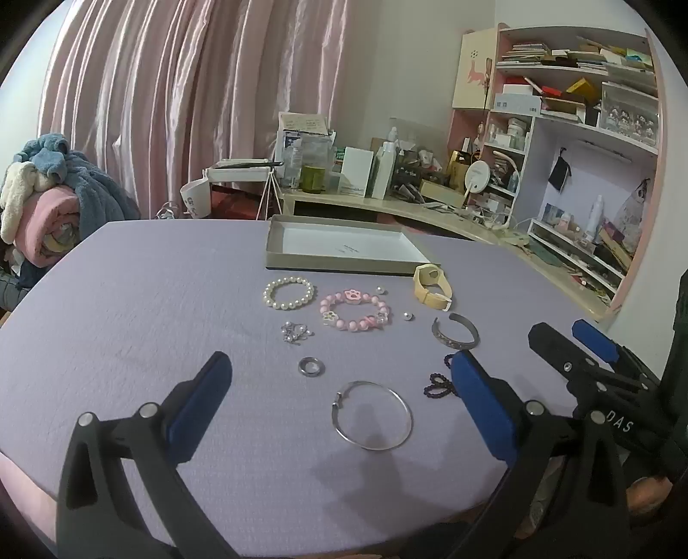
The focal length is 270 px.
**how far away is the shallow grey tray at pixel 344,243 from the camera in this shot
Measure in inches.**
about 20.2 in

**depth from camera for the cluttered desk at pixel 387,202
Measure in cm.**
about 100.2 cm

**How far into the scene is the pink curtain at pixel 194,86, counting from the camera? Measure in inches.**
about 29.3 in

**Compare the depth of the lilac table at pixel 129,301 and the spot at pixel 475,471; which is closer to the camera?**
the spot at pixel 475,471

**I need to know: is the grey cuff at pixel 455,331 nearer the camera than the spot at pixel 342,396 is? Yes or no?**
no

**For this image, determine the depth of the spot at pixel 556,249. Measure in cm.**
about 78.9 cm

